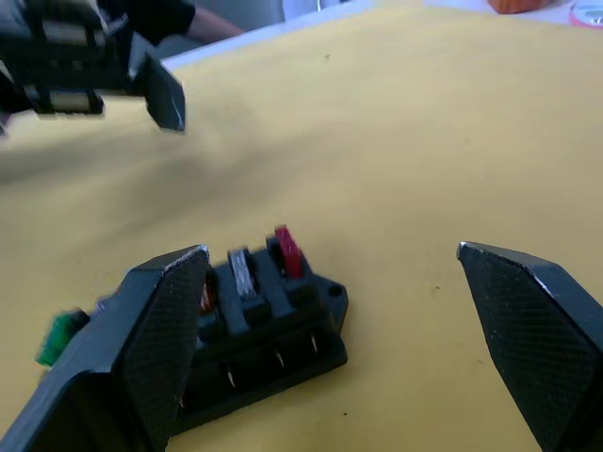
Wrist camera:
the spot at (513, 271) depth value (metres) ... 0.078
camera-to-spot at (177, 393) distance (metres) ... 0.079
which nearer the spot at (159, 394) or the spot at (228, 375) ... spot at (159, 394)
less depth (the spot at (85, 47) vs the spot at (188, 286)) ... spot at (188, 286)
